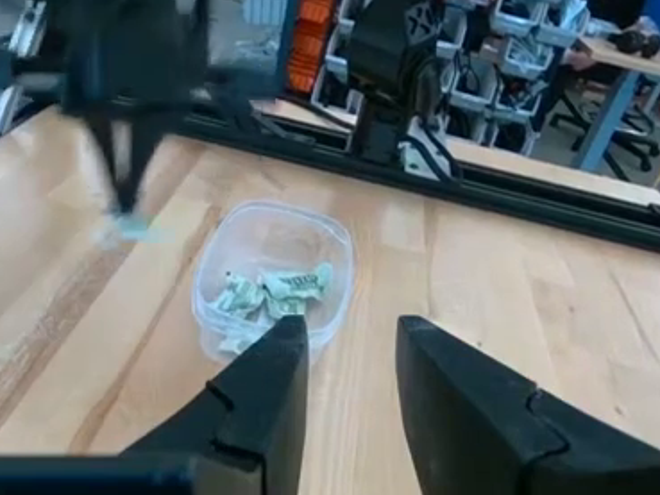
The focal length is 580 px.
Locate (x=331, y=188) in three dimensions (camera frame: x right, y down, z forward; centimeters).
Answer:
(0.1, -6.0, 58.9)

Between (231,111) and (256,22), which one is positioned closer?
(231,111)

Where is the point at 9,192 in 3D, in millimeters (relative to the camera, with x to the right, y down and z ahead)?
(-268, -46, 465)

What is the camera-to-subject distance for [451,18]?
2.035 meters

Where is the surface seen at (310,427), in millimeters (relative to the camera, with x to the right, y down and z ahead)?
(-12, 105, 339)

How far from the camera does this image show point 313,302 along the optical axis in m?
0.431

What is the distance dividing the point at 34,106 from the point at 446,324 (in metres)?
0.483

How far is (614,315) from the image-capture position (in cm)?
50.9

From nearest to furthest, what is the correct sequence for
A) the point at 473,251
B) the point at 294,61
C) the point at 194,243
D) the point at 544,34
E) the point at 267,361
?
the point at 267,361
the point at 194,243
the point at 473,251
the point at 544,34
the point at 294,61

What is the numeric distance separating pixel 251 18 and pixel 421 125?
7.492 feet

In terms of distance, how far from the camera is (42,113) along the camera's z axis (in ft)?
1.942

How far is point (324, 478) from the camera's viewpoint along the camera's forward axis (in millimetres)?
314

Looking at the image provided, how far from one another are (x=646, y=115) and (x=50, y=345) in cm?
387.3

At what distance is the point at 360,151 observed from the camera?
622 millimetres

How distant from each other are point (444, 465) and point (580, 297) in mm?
484

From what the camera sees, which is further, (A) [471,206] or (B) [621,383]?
(A) [471,206]

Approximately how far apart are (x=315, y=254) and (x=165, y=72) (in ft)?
0.770

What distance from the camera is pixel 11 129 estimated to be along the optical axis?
0.550m

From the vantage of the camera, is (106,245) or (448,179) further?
(448,179)

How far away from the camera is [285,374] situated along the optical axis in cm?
7.9

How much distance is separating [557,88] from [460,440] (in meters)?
2.218

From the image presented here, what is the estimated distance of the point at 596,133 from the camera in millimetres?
2339

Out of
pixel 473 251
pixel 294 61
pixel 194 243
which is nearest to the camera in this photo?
pixel 194 243
